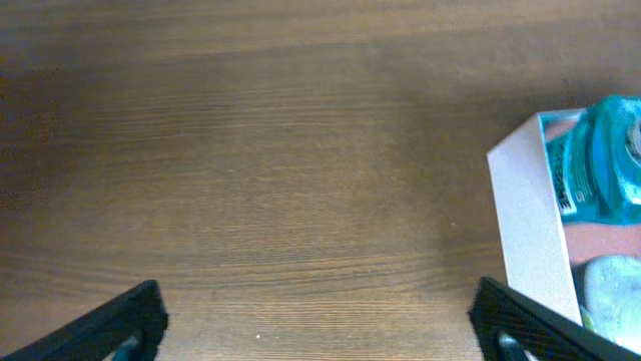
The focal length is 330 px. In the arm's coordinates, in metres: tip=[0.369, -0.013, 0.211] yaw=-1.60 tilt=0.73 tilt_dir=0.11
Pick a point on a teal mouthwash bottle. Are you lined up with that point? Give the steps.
Teal mouthwash bottle: pixel (595, 153)
Where the gripper would land, going straight down: (347, 279)
Gap right in the picture ~ 0.153 m
Gap up in the picture ~ 0.074 m
Picture right, in the arm's axes = (cos(yaw), sin(yaw)) = (cos(-1.60), sin(-1.60)) = (-0.029, -1.000)
Picture up, in the arm's axes = (-sin(yaw), cos(yaw)) = (1.000, -0.029)
Move = gap right * picture right + gap up * picture up = 0.153 * (-0.029, -1.000) + 0.074 * (1.000, -0.029) = (0.070, -0.155) m
Goal = tip + move = (0.369, -0.013) + (0.070, -0.155) = (0.439, -0.168) m
Distance to move = sqrt(0.070**2 + (-0.155)**2) = 0.170 m
Lined up (within 0.02 m)? 0.170 >= 0.02, so no
